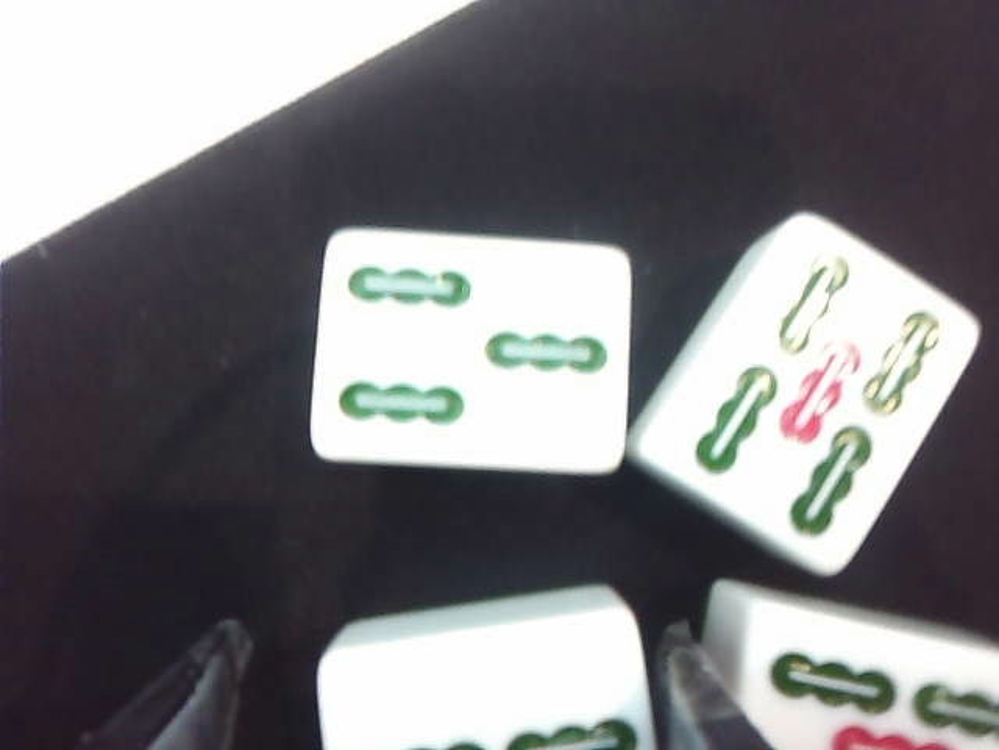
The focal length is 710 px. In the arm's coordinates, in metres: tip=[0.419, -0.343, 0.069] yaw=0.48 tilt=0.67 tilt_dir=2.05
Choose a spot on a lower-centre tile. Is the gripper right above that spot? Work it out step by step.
Lower-centre tile: pixel (484, 672)
Going straight down, the gripper lands at: (443, 659)
Error right in the picture ≈ 0.005 m
Error up in the picture ≈ -0.001 m
Picture right, in the arm's axes = (cos(yaw), sin(yaw)) = (cos(0.48), sin(0.48)) = (0.887, 0.462)
Picture up, in the arm's axes = (-sin(yaw), cos(yaw)) = (-0.462, 0.887)
Move = error right · picture right + error up · picture up = 0.005 · (0.887, 0.462) + (-0.001) · (-0.462, 0.887) = (0.005, 0.001) m
Target = tip + move = (0.419, -0.343) + (0.005, 0.001) = (0.424, -0.342) m
Length of the move = √(0.005² + 0.001²) = 0.005 m
Lined up (within 0.02 m)? 0.005 < 0.02, so yes
